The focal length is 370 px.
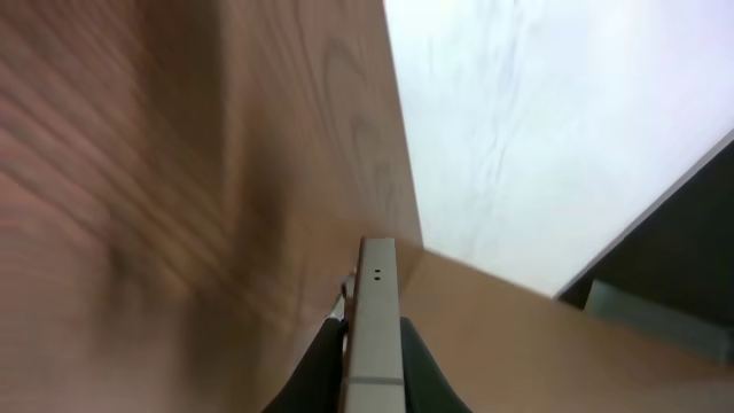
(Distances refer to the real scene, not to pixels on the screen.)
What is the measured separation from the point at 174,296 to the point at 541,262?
72.6 cm

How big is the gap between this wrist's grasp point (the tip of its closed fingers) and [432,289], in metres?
0.948

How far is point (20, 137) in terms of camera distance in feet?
0.545

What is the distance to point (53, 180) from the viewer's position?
184 mm

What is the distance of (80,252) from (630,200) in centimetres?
59.0

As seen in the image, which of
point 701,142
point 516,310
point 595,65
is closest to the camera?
point 595,65

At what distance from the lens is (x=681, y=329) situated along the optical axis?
836 mm

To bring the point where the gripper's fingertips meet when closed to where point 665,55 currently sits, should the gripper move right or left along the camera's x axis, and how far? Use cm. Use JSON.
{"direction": "right", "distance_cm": 25.5}

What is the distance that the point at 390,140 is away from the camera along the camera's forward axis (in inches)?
22.41

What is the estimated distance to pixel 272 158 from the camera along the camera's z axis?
331 mm

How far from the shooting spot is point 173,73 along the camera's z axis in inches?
8.68

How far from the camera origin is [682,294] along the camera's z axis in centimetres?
76.0

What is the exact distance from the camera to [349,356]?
0.233 feet

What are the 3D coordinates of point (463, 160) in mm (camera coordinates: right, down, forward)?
(151, -76, 602)

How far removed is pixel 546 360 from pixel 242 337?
75.0 centimetres

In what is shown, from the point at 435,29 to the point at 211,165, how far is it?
28.2 cm

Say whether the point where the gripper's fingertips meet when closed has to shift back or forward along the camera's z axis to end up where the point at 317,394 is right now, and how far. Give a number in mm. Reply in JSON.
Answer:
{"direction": "back", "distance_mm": 35}

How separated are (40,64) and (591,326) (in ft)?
3.394

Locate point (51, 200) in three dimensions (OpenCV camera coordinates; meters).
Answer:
(-0.161, -0.003, 0.186)

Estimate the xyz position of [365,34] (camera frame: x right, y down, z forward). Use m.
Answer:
(-0.005, -0.183, 0.396)

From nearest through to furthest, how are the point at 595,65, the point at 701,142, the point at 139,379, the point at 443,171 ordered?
the point at 139,379, the point at 595,65, the point at 701,142, the point at 443,171

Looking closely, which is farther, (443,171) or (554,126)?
(443,171)

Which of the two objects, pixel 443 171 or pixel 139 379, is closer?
pixel 139 379

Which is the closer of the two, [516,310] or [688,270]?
[688,270]

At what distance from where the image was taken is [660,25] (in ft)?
0.980

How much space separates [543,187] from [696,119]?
0.733 ft

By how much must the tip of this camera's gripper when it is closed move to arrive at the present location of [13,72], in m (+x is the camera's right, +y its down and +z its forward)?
(-0.151, -0.091, 0.062)
